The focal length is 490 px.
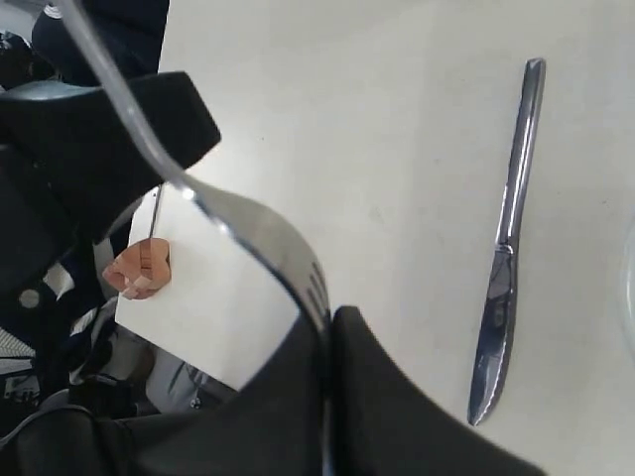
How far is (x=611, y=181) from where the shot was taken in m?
0.248

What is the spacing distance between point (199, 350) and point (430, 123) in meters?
0.342

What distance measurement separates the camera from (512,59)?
30.0cm

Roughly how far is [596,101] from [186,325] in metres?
0.454

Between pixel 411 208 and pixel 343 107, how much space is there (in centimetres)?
11.9

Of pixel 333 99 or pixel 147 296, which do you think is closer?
pixel 333 99

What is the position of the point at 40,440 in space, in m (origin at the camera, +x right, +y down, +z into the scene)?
(-0.181, 0.145, 0.322)

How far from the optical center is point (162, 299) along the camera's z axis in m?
0.606

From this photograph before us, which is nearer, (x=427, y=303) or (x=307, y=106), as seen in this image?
(x=427, y=303)

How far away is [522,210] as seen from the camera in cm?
27.9

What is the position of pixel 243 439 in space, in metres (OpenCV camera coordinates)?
(-0.009, 0.027, 0.061)

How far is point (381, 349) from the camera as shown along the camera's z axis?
95mm

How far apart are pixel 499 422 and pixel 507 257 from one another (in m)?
0.091

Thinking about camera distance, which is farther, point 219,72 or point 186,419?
point 219,72

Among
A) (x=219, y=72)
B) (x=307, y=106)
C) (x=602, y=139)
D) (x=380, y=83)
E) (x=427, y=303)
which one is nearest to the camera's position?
(x=602, y=139)

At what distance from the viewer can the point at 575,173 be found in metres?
0.262

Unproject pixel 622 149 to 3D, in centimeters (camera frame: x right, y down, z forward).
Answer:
(15.3, -3.5, 24.7)

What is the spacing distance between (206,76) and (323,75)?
0.232m

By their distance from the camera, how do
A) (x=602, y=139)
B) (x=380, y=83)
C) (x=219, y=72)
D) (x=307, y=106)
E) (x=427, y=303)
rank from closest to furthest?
(x=602, y=139)
(x=427, y=303)
(x=380, y=83)
(x=307, y=106)
(x=219, y=72)

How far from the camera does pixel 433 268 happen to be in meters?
0.317

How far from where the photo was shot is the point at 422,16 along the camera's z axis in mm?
361

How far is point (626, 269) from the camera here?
191mm

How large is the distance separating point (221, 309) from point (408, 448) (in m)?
0.459
